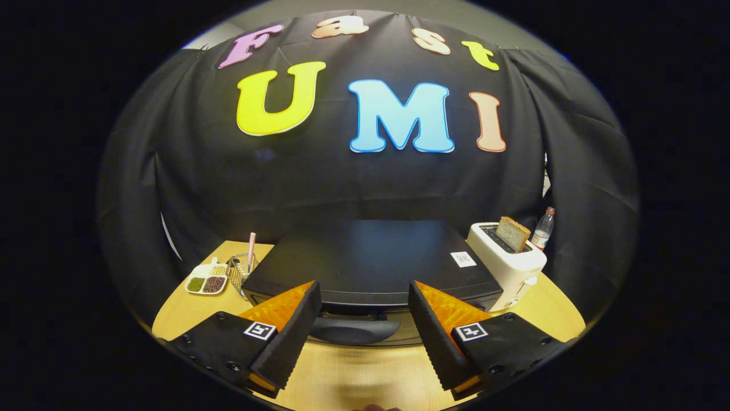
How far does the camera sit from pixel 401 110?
50.6 cm

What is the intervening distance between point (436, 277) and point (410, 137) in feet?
1.614

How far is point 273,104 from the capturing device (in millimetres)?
422

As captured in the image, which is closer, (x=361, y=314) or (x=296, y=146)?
(x=361, y=314)

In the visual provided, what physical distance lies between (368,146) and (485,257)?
1.528 feet

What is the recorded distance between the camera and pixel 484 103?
0.524m

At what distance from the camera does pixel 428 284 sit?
189mm

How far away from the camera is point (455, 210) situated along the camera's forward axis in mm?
642

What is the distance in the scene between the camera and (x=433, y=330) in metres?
0.073

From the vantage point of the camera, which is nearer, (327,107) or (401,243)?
(401,243)

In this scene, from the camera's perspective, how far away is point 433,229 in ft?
1.112

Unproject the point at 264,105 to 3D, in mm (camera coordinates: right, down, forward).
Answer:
(-332, -371, 415)

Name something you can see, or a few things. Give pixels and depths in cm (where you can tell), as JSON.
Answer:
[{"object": "white divided dish", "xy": [206, 281]}, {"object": "wire holder", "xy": [242, 271]}, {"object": "dark curved handle", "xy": [353, 330], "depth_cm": 13.2}, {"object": "white pop-up toaster", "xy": [507, 262], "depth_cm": 25.0}, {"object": "wooden table", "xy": [353, 377]}, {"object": "black toaster oven", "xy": [370, 260], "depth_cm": 24.5}]

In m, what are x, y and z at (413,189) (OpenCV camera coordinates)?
(0.144, -0.072, 0.594)

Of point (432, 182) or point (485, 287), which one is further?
point (432, 182)

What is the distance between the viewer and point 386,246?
28.1 cm

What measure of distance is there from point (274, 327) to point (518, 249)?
447 millimetres

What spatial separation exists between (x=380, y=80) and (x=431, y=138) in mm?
293
